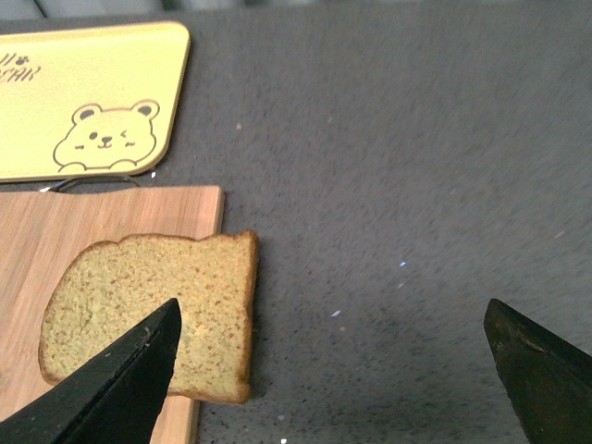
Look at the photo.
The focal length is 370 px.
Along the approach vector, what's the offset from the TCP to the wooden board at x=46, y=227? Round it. Approximately 19 centimeters
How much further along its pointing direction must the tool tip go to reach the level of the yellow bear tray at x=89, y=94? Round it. Approximately 35 centimeters
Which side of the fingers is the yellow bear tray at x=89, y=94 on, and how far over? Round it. 24 centimeters left
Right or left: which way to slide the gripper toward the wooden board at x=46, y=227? Left
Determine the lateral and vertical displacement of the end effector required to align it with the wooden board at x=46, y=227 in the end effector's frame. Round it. 22 centimeters left, then 8 centimeters down
